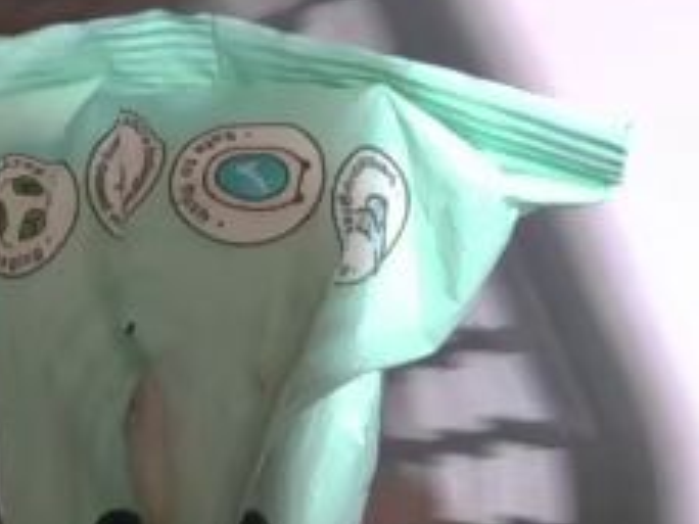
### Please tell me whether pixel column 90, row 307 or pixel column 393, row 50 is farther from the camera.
pixel column 393, row 50

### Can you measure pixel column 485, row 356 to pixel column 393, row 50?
11.1cm

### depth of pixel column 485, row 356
36.3cm

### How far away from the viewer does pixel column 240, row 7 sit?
38.1cm

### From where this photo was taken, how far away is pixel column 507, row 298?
35.5cm

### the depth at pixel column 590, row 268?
34.1cm

